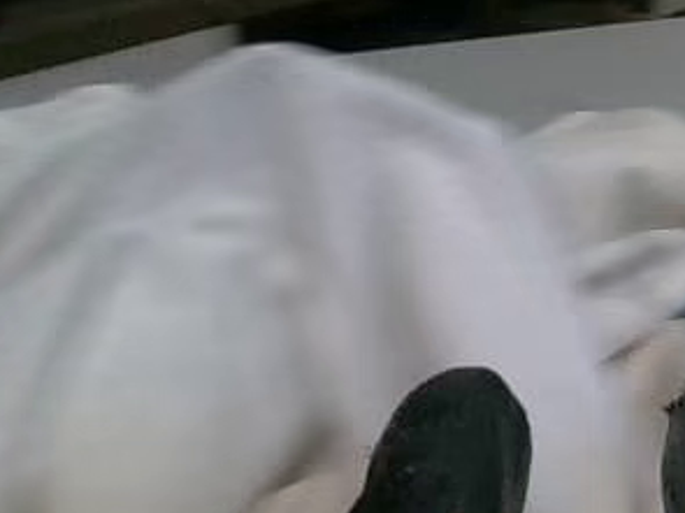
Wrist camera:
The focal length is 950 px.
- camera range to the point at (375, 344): 0.149 meters
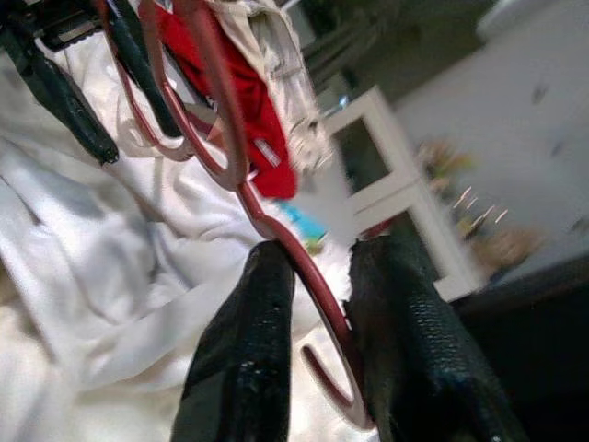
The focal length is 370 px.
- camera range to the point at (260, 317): 0.067 meters
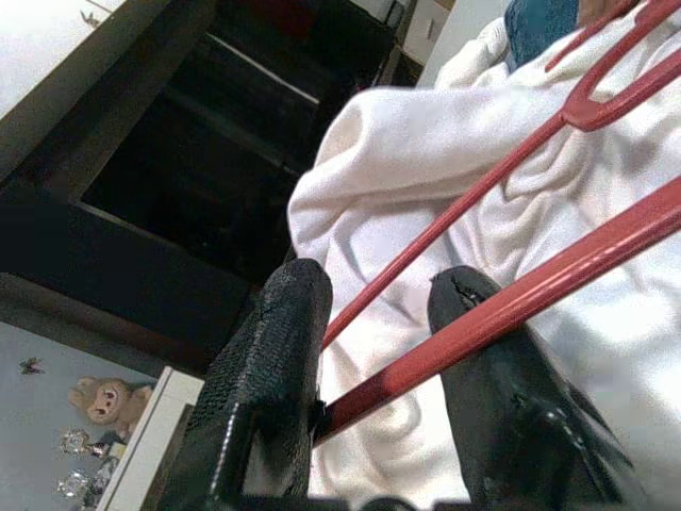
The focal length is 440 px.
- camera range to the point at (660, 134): 0.118 meters
